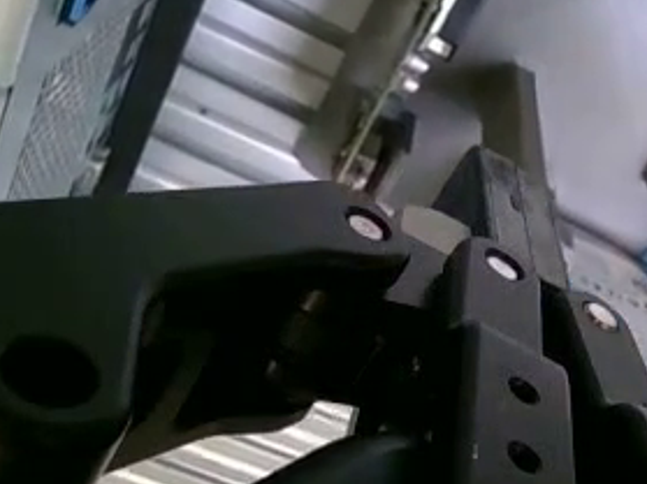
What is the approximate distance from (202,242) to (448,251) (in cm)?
4.3

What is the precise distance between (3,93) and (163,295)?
0.532ft

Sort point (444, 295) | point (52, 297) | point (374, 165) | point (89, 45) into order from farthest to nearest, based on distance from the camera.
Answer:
point (374, 165) > point (89, 45) > point (444, 295) > point (52, 297)

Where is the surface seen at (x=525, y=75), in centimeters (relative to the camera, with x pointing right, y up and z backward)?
(8.4, 6.9, -37.3)

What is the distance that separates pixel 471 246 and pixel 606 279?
11.31 inches

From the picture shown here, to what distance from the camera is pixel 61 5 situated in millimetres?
240

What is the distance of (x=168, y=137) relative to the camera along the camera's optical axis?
0.43 meters

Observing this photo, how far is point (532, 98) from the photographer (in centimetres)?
35.5

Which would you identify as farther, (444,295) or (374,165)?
(374,165)

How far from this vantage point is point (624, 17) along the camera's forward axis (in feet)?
1.18

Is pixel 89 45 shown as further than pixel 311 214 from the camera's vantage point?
Yes

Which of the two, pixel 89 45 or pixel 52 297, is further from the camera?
pixel 89 45

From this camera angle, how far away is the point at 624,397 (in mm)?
104

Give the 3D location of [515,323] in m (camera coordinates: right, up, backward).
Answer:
(0.022, -0.009, -0.105)

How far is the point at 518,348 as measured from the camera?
0.10m

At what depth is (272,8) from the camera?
1.279 feet

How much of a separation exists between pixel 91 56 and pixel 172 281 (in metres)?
0.23

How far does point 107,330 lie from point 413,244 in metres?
0.05

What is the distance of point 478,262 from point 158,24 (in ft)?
0.96

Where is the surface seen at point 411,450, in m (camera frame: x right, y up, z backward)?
(0.008, -0.020, -0.087)

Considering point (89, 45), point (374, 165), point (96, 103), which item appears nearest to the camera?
point (89, 45)

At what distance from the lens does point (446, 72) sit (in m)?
0.39

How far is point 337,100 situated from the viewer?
39.8cm
